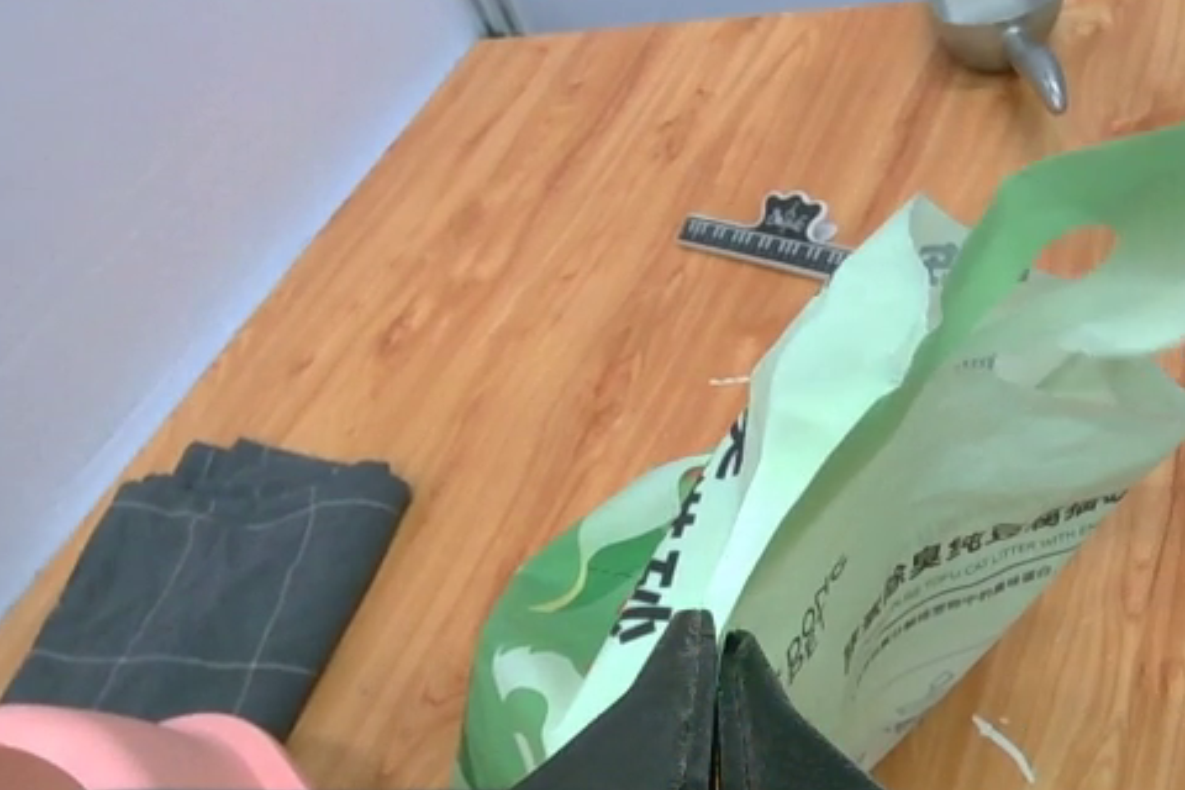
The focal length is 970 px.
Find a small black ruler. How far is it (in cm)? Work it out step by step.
Position in the image: (791, 238)
Opposite edges: (760, 262), (777, 193)
Span in pixels = sqrt((777 - 760)^2 + (262 - 193)^2) = 71 px
Physical span ≈ 4.4 cm
Distance from the camera = focal length * physical span / span in pixels = 970 * 4.4 / 71 = 60.1 cm
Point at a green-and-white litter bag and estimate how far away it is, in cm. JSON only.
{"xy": [934, 440], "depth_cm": 22.7}
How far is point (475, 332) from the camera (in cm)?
62.0
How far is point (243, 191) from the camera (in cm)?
71.7
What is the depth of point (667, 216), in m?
0.633
